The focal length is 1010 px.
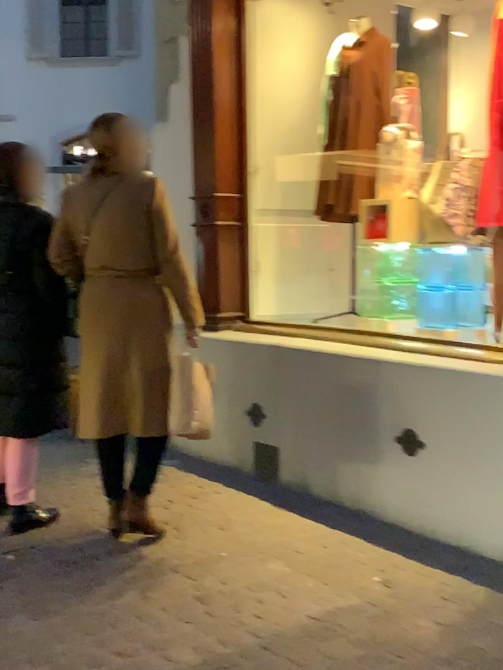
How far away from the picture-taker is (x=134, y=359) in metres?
3.93

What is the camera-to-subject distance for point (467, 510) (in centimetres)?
378

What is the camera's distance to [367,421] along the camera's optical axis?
4.22m

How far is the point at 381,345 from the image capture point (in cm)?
424

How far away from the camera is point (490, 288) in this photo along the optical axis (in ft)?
14.8

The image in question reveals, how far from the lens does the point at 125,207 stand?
3871 mm

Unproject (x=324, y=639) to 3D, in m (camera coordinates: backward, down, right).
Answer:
(-3.01, 0.90, 0.22)

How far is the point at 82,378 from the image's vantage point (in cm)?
397

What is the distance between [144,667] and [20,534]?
143 cm

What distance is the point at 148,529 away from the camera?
157 inches

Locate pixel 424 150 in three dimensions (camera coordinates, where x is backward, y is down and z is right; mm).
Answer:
(-4849, -890, 833)

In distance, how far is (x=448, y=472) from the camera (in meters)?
3.85

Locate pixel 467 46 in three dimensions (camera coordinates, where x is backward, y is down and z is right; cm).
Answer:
(-449, -129, 96)

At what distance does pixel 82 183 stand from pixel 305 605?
5.96 ft
